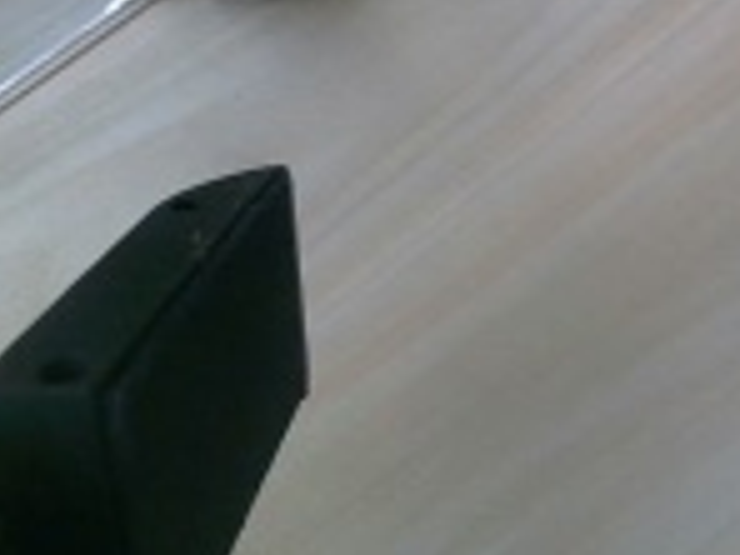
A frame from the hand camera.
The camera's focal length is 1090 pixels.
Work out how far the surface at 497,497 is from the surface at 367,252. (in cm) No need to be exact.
about 6 centimetres
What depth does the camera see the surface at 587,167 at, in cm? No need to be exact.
about 25 centimetres
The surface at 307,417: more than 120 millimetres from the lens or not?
yes
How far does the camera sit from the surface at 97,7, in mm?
about 247 millimetres
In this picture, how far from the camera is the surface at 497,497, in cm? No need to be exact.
about 26 centimetres
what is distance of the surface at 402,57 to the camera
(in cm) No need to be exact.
about 24 centimetres
